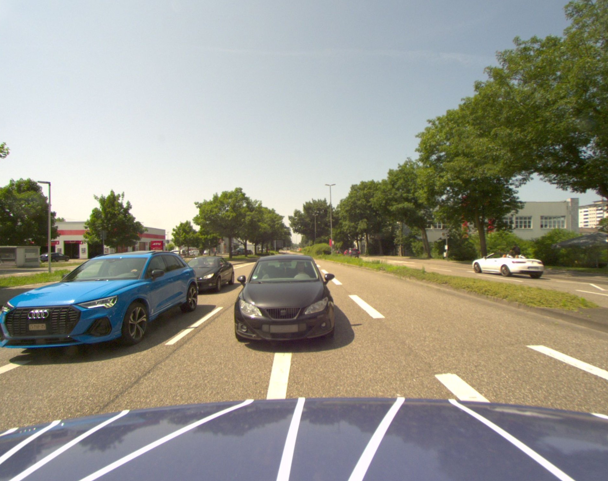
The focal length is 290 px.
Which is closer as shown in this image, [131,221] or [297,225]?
[131,221]

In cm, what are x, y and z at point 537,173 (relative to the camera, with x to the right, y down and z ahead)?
(1504, -428, 1929)

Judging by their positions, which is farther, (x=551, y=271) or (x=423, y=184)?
(x=423, y=184)

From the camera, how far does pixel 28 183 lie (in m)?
31.5

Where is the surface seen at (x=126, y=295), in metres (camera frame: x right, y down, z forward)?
(-3.05, 0.95, 4.95)

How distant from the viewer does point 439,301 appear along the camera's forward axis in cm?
871

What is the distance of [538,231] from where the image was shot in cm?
7046

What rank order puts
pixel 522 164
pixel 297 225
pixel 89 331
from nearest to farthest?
1. pixel 89 331
2. pixel 522 164
3. pixel 297 225

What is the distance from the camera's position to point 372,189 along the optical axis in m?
60.9

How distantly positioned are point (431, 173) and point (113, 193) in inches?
1414

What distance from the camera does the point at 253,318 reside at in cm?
448

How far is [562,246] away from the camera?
24.9 metres

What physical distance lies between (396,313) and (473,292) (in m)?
2.99

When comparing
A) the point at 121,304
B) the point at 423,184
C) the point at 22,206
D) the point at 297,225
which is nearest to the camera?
the point at 121,304

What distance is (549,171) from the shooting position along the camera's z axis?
18635 mm

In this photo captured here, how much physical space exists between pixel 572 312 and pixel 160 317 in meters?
8.48

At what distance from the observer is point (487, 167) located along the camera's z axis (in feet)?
63.2

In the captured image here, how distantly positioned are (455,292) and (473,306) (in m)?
1.68

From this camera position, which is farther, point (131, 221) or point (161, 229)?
point (161, 229)

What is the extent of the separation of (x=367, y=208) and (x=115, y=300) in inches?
2293

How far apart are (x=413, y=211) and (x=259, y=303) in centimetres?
3739

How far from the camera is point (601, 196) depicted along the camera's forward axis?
17197mm

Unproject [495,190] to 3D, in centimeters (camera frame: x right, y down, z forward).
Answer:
(1617, -420, 2520)
